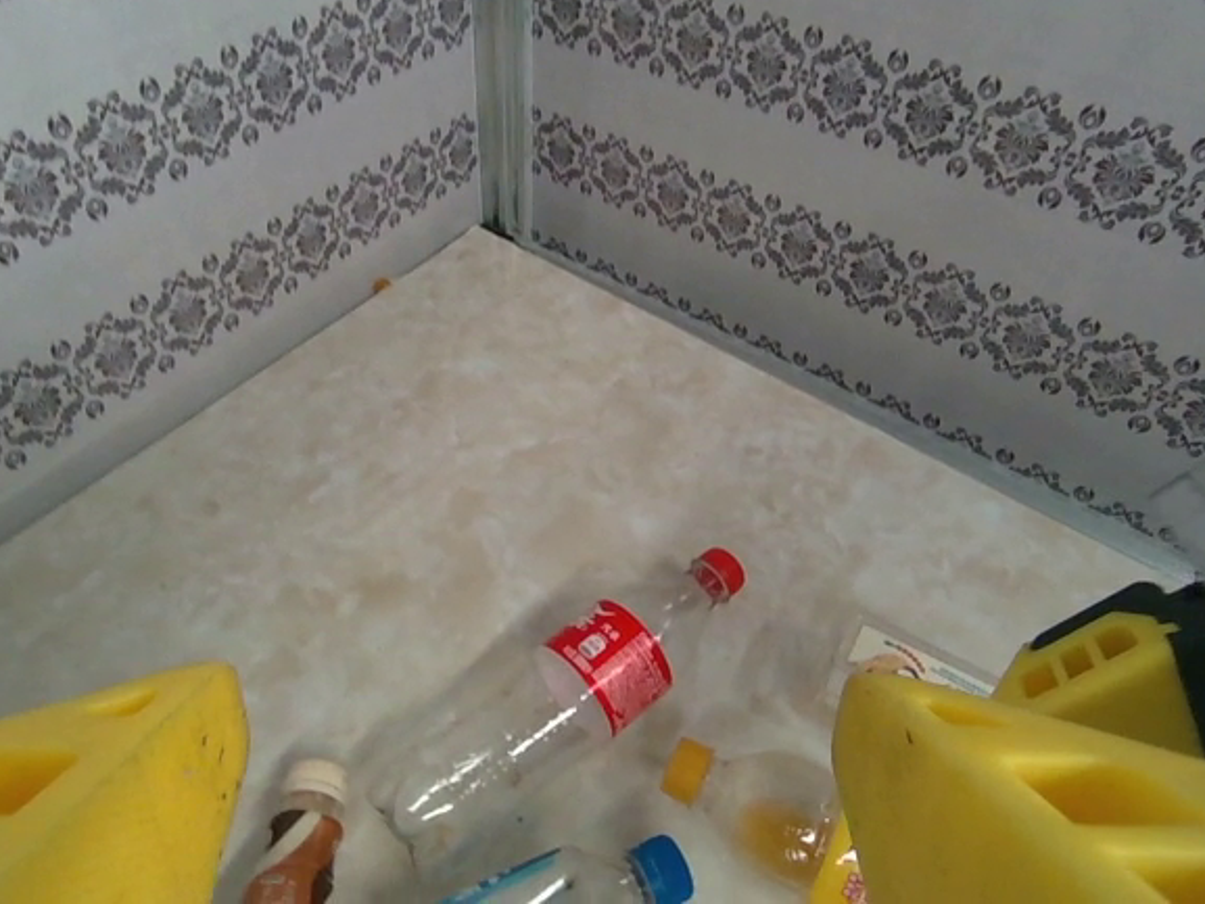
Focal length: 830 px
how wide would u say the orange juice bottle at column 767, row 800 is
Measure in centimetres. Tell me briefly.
Maybe 8.0 centimetres.
